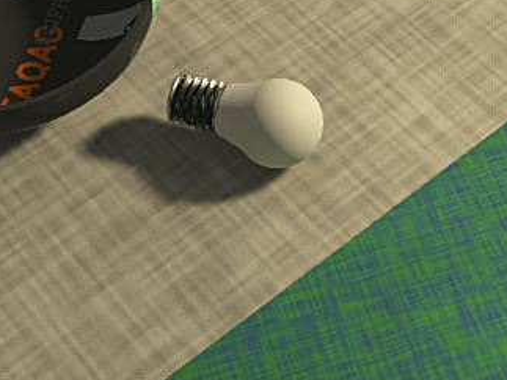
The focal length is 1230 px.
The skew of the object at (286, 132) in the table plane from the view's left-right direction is 20°.
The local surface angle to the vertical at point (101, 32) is 63°.
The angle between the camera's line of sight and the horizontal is 57°.
